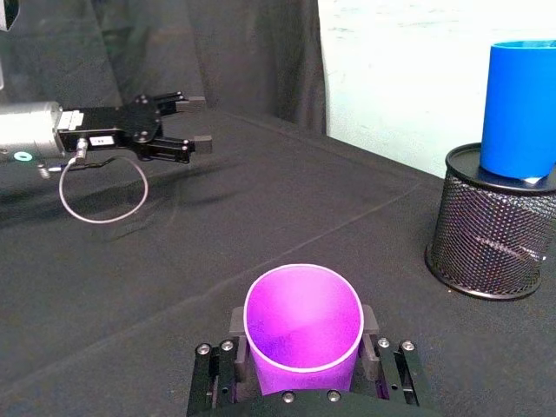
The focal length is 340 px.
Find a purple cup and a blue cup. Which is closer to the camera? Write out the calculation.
Purple cup: at (304, 310), depth ≈ 17.2 cm
Blue cup: at (518, 148), depth ≈ 22.1 cm
Comparison: 17.2 < 22.1
Closer: purple cup
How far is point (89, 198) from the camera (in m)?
0.46
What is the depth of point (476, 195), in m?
0.23
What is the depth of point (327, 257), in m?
0.32
